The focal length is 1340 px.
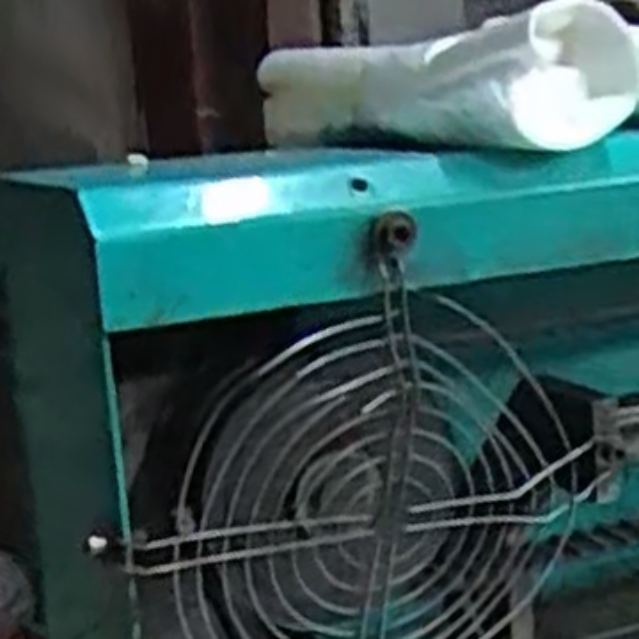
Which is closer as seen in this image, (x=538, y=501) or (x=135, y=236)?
(x=135, y=236)

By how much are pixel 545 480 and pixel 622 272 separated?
90 millimetres

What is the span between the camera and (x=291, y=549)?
483mm

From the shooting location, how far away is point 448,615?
555 mm

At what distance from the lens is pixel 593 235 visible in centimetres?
51.7

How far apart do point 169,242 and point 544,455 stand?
0.609ft

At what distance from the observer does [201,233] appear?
44.6 cm

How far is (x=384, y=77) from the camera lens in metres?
0.563

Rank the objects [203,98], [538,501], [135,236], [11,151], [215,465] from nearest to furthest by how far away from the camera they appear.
[135,236] → [215,465] → [538,501] → [203,98] → [11,151]

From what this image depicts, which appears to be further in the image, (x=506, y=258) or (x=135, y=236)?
(x=506, y=258)

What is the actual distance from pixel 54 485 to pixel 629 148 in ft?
4.967

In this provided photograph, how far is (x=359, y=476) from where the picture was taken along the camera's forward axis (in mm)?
501

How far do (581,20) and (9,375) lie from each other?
5.104 feet

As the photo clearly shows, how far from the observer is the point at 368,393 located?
482 millimetres

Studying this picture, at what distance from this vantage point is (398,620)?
0.530 meters

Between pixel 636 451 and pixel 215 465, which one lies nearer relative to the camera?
pixel 215 465

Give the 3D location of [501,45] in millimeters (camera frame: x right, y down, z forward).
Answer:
(65, -98, 493)

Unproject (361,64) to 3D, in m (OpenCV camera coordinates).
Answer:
(0.018, -0.108, 0.584)

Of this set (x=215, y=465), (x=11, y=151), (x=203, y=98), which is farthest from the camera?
(x=11, y=151)

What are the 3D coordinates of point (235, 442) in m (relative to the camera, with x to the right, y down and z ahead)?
(-0.031, 0.045, 0.485)

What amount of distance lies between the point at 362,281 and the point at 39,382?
4.912 feet

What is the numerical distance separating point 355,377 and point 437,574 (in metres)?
0.099

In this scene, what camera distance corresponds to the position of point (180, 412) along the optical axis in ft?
1.732
